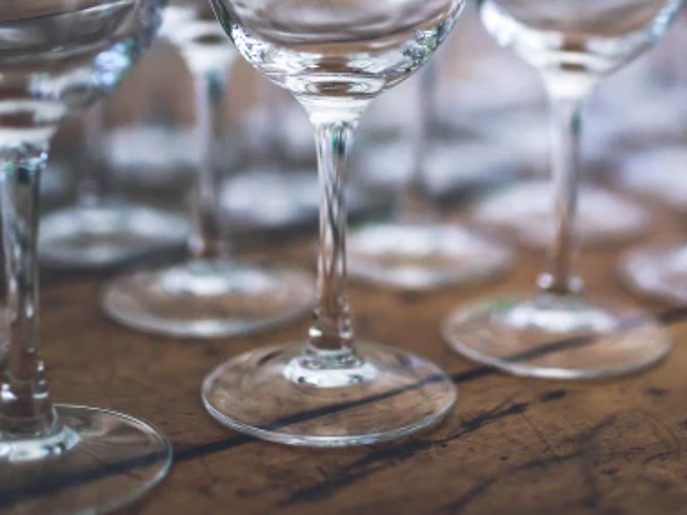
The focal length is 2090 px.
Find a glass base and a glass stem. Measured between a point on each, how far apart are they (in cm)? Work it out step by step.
Glass base: at (20, 472), depth ≈ 49.8 cm
Glass stem: at (20, 293), depth ≈ 51.0 cm
Gap across the image ≈ 4.1 cm
Depth gap = 51.0 - 49.8 = 1.2 cm
Total distance = √(gap across the image² + depth gap²) = √(4.1² + 1.2²) = 4.3 cm
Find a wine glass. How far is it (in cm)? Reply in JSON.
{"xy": [11, 24], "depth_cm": 49.4}
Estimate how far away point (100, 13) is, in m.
0.497
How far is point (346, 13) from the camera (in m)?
0.523
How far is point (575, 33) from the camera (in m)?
0.616
